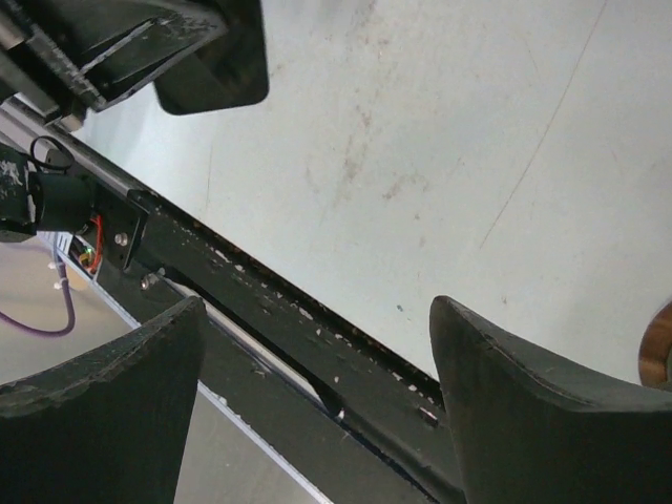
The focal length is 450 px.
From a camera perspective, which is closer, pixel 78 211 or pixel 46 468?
pixel 46 468

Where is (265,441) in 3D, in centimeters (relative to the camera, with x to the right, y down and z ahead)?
(-6.1, 16.1, 38.1)

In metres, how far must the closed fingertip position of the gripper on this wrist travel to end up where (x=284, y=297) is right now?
0.229

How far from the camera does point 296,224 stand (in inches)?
14.49

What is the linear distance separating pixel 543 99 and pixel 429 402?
0.208 metres

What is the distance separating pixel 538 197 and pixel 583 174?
2.7 centimetres

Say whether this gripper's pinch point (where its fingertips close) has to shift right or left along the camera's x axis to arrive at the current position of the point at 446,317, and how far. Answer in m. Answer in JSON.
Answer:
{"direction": "right", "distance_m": 0.038}

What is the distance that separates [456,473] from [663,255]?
183 millimetres

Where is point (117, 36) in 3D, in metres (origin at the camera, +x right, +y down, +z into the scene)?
(-0.111, -0.110, 0.223)

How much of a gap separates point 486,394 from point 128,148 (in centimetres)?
47.8

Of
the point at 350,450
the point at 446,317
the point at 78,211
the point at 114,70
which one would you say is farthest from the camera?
the point at 78,211

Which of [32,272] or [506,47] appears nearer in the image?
[506,47]

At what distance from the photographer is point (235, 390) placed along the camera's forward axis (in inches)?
15.58

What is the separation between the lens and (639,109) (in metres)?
0.253

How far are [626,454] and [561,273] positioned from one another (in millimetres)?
240

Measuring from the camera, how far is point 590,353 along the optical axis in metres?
0.266

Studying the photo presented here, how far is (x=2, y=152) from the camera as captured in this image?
0.396 metres

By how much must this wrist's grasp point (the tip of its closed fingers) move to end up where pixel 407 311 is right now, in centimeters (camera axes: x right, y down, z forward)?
(5.7, 2.4, 17.3)

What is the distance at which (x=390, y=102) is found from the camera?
0.327 meters

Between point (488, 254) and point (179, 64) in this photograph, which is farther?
point (488, 254)

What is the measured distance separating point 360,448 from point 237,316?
0.153m

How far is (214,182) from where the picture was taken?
16.28 inches

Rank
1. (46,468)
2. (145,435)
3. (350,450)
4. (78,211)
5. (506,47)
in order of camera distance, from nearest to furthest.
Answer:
(46,468), (145,435), (506,47), (350,450), (78,211)

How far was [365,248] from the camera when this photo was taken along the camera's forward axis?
0.338 metres

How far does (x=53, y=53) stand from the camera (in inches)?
8.18

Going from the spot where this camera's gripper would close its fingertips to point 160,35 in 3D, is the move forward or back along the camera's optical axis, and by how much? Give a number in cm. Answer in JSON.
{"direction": "forward", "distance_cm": 8.1}

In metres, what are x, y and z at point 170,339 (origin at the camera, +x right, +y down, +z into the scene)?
(-0.042, 0.022, 0.113)
